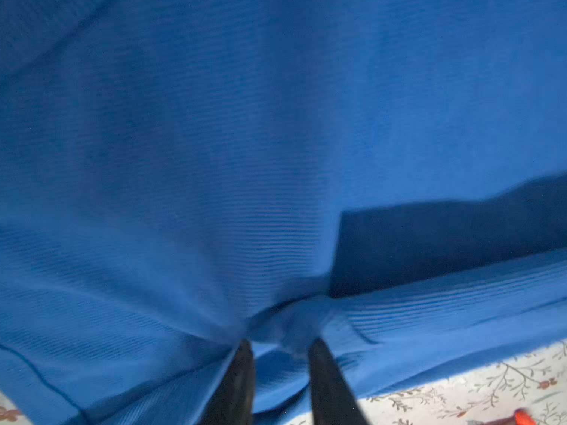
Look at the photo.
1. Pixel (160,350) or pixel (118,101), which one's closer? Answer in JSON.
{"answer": "pixel (118,101)"}
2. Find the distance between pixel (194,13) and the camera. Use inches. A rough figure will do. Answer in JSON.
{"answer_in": 3}
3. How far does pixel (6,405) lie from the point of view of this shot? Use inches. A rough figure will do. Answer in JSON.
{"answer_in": 6}
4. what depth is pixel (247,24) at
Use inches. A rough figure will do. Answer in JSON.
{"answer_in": 3}
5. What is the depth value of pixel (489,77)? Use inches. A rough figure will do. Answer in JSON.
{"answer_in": 3}
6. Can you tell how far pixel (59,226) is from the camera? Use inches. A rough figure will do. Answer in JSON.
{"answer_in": 4}
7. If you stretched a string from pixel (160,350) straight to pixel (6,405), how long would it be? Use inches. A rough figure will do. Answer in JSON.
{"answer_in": 4}
